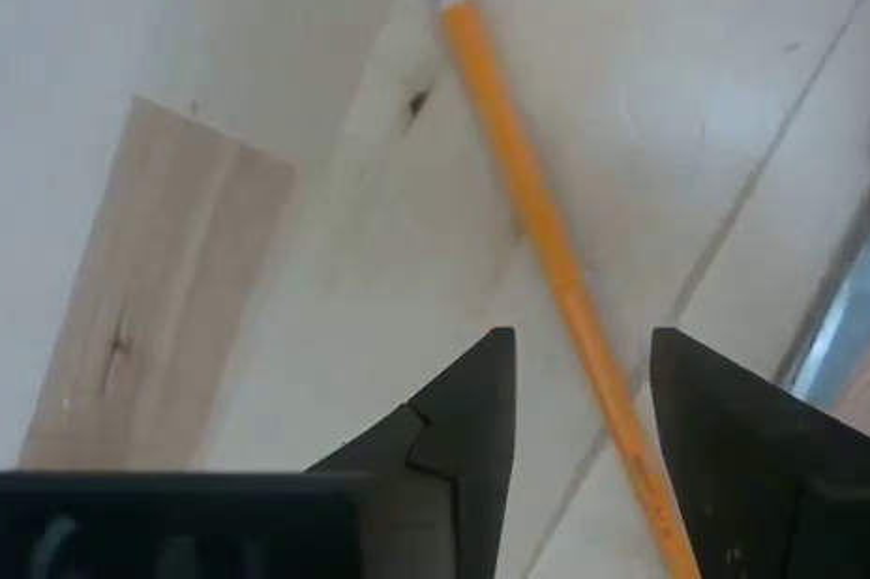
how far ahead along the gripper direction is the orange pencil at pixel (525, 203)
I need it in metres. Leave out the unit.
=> 0.035
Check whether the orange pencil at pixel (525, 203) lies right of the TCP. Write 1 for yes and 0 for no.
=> 0
